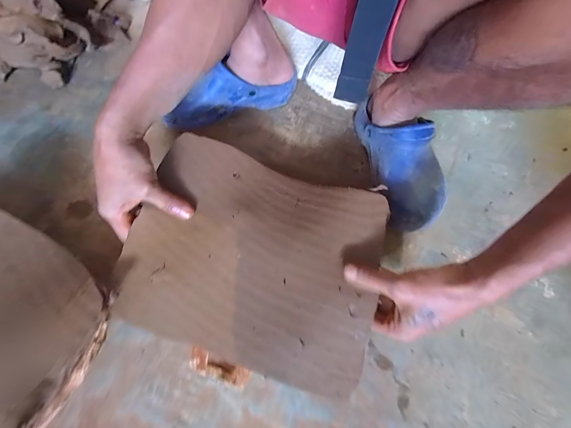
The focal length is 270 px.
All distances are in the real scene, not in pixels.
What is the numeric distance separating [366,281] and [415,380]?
0.153 m

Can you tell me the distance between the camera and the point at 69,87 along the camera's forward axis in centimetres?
53.0

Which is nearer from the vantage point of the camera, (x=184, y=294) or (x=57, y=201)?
(x=184, y=294)

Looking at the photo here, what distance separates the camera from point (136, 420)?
0.313 m

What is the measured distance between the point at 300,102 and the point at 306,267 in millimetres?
358

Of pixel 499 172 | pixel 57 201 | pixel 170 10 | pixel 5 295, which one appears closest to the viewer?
pixel 170 10

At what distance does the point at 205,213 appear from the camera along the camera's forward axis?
34.8 cm

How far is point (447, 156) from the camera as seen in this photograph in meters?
0.498

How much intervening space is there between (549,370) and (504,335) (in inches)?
2.17

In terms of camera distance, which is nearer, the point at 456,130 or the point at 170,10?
the point at 170,10

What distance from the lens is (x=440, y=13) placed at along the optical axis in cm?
22.6

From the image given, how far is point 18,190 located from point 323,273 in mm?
497

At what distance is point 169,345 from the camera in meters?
0.348

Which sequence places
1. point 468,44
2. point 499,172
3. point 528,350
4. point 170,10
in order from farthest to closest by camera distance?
1. point 499,172
2. point 528,350
3. point 170,10
4. point 468,44

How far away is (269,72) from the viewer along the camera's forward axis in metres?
0.466

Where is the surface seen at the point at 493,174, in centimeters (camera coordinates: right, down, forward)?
(37.0, -7.1, 48.0)

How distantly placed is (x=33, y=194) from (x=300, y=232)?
0.434m

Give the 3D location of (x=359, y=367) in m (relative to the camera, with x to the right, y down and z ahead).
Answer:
(0.084, 0.174, 0.304)

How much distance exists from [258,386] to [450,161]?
481 mm

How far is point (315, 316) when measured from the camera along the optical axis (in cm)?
30.5

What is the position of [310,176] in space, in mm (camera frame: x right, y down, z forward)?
(43, -66, 469)

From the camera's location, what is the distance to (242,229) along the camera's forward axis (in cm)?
34.1

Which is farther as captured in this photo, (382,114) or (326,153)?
(326,153)
